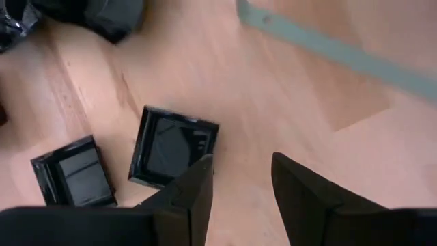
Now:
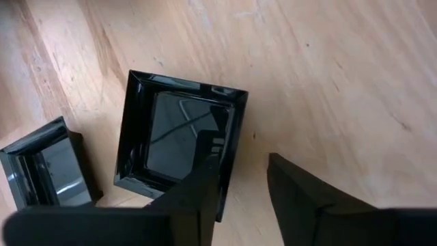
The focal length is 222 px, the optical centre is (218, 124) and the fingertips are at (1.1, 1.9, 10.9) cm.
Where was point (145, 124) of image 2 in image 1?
[149, 140]
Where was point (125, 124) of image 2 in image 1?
[138, 142]
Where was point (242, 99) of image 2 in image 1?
[218, 128]
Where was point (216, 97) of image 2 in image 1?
[199, 125]
